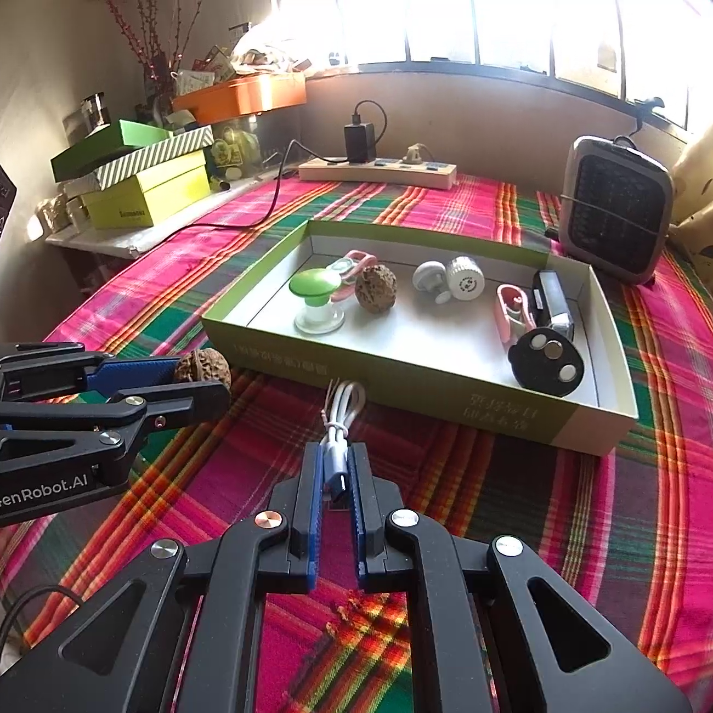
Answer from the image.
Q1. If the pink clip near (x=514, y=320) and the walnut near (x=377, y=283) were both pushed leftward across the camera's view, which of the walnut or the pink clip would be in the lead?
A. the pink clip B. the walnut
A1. B.

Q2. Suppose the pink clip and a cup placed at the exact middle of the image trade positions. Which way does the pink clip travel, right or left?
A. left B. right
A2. A.

